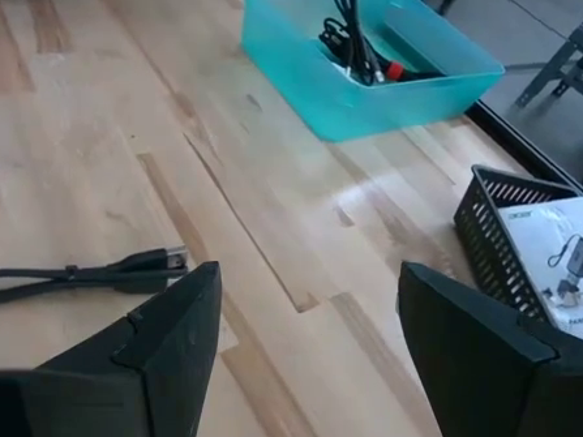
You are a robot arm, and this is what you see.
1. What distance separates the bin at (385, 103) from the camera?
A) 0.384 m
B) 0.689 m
A) 0.384 m
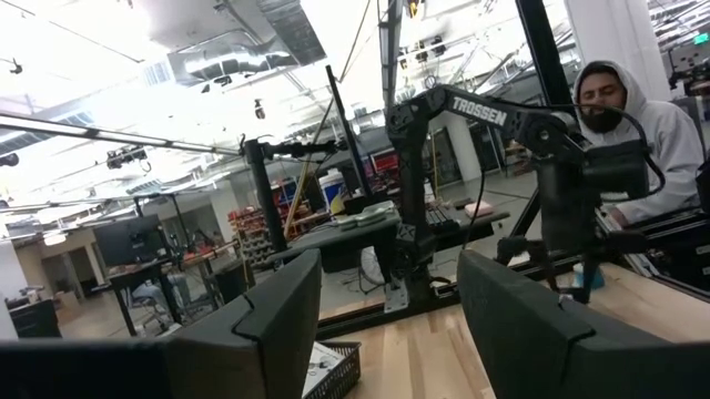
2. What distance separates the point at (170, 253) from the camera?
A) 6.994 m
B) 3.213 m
B) 3.213 m
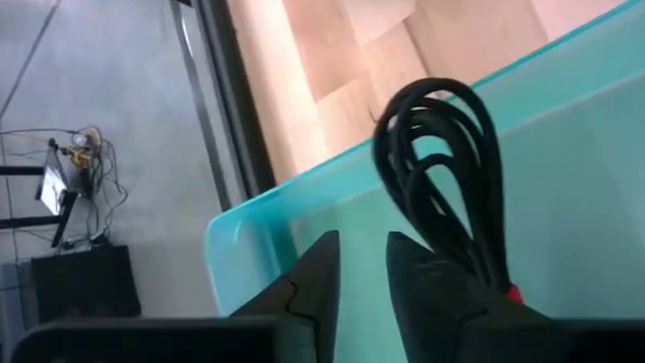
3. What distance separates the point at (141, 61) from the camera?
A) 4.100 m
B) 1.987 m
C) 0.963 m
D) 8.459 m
B) 1.987 m
